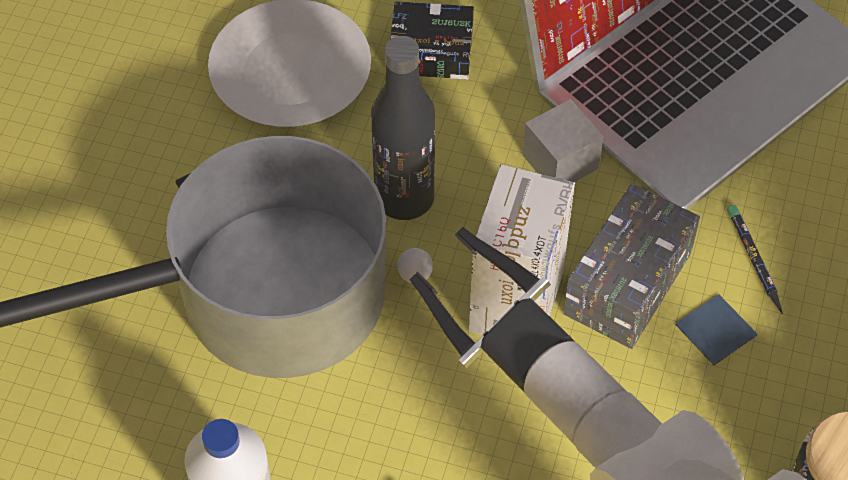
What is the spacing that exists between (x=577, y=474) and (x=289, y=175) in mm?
400

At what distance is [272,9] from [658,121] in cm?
42.8

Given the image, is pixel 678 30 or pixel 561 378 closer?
pixel 561 378

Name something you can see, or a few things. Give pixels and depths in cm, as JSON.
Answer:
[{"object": "cube", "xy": [563, 143], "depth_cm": 168.0}, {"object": "laptop", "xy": [686, 79], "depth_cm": 177.7}]

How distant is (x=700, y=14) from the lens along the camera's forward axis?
5.987 ft

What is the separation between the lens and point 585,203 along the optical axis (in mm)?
1709

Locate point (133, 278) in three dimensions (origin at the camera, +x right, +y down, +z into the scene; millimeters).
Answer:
(-258, 34, 1519)

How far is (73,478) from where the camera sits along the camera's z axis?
154.6 cm

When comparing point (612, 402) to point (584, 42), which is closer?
point (612, 402)

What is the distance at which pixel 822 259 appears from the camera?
5.489ft

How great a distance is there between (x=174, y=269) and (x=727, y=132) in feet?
1.930

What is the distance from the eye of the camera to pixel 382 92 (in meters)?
1.570

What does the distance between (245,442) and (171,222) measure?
0.796ft

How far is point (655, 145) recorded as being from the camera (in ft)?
5.684

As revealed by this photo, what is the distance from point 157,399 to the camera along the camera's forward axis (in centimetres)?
158.9

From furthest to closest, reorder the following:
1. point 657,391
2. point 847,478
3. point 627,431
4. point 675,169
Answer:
point 675,169 > point 657,391 > point 847,478 > point 627,431

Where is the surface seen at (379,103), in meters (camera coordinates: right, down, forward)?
(-0.041, -0.126, 1.576)

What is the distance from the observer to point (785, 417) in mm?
1579
